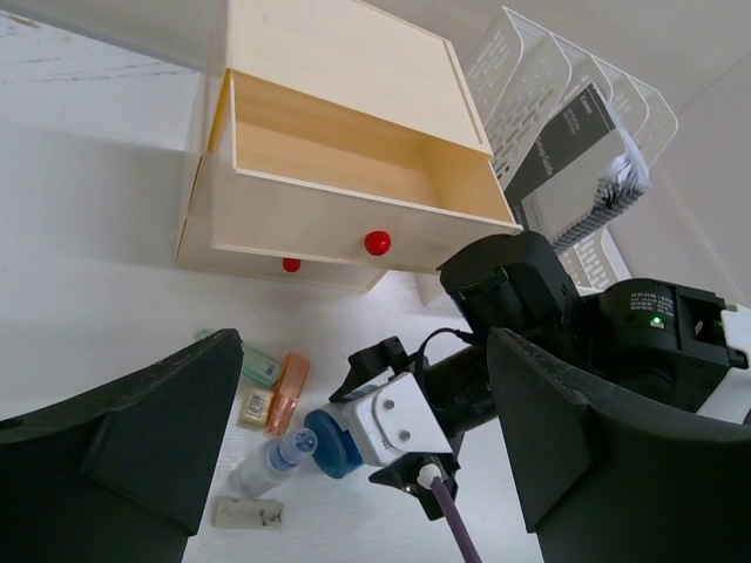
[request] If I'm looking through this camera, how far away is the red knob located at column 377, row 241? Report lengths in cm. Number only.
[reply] 32.8
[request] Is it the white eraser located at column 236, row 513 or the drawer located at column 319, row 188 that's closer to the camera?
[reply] drawer
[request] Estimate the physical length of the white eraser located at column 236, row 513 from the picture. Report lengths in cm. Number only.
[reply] 5.4
